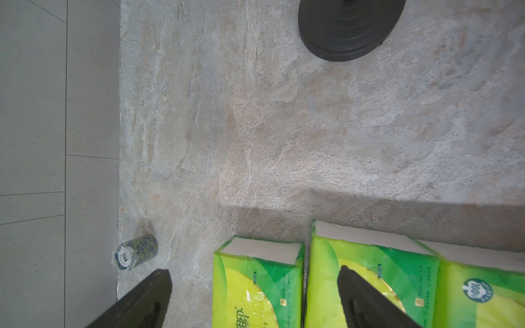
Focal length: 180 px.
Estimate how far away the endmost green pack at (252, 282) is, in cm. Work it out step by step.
Actual span ≈ 9.3 cm
Opposite edges: (213, 281), (302, 284)
Span in pixels = √((302 − 213)² + (284 − 281)²) = 89 px
Distance from the camera = focal length × actual span ÷ span in pixels = 180 × 9.3 ÷ 89 = 18.8 cm
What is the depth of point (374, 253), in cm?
15.6
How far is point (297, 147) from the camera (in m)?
0.23
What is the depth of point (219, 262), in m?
0.19
